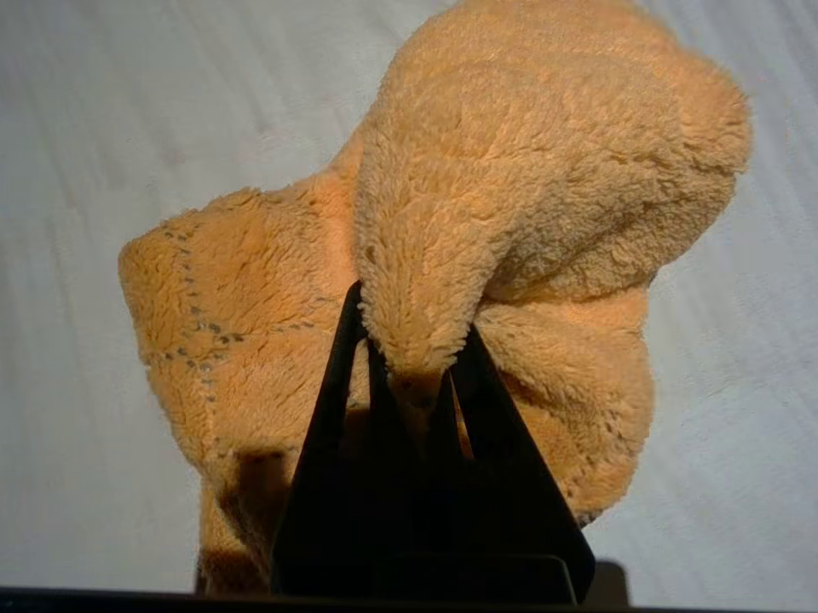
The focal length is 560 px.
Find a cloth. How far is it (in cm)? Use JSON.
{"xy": [527, 170], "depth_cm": 9.6}
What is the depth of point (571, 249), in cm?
11.4
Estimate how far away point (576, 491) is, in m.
0.122
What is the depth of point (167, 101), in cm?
19.4
